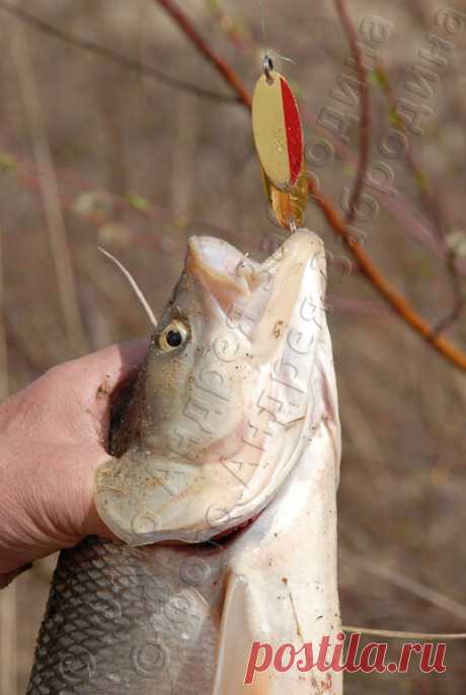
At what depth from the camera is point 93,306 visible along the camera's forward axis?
4691mm

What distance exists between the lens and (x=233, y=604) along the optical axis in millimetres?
1523

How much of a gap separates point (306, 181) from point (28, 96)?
259 cm

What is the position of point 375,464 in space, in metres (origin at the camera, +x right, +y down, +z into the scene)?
(0.62, 0.51, 4.52)

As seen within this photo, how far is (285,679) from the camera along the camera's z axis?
5.13ft

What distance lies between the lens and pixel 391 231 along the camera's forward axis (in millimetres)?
5227

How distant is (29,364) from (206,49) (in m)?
3.09

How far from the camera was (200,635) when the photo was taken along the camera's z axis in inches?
62.5

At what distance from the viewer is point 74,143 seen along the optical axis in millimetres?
6672

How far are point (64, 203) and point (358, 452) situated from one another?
1.85 m

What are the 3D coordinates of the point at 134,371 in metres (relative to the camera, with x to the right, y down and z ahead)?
(-0.17, 0.04, 1.78)

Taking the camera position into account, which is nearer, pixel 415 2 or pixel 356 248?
pixel 356 248

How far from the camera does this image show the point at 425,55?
2654 millimetres

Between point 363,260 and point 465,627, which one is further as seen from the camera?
point 465,627

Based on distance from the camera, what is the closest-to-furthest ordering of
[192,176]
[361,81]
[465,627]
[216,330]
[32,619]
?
[216,330] < [361,81] < [465,627] < [32,619] < [192,176]

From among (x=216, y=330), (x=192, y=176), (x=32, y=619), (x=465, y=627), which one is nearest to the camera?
(x=216, y=330)

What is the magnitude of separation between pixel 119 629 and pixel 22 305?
4.02 metres

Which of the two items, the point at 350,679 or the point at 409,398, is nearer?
the point at 350,679

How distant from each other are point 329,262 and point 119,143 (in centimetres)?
401

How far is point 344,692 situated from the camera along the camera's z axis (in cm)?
396

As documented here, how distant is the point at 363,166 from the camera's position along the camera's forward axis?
88.9 inches

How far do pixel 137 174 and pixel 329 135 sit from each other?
154 inches

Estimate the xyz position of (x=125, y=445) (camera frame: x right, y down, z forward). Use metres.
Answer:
(-0.17, 0.16, 1.64)
